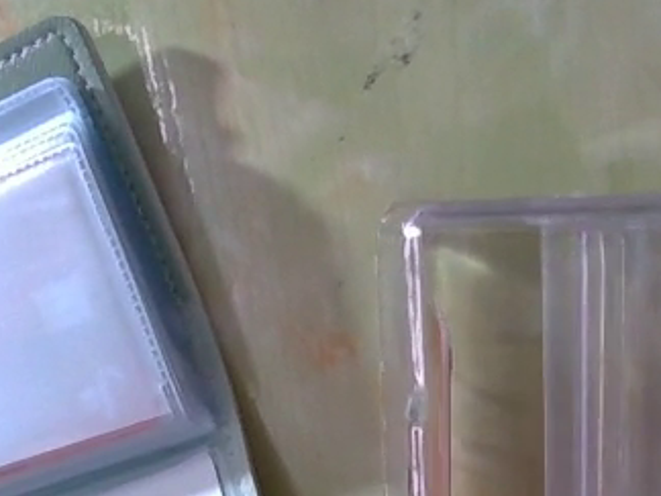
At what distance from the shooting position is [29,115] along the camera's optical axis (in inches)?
6.21

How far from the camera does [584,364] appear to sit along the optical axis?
13.2cm

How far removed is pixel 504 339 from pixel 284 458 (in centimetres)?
5.0

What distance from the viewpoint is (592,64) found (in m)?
0.131

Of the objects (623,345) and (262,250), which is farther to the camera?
(262,250)

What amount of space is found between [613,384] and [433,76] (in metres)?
0.062

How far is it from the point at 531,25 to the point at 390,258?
0.047 m

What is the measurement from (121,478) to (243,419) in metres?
0.027

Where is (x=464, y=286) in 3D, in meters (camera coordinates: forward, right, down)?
(0.139, 0.024, 0.007)

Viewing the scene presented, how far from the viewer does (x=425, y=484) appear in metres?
0.143

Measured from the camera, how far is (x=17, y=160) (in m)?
0.158

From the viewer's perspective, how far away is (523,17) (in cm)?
13.5

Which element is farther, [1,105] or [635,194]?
[1,105]

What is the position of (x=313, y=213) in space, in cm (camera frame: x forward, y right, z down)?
(15.0, -0.3, -0.6)

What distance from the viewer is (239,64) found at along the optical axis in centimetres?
15.4

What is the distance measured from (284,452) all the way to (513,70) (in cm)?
8.3

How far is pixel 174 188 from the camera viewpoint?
0.160m

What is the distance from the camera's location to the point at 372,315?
147 millimetres

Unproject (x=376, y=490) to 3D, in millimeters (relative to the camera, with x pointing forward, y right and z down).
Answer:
(148, 9, 46)

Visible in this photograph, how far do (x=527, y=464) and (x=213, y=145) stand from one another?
0.083 m
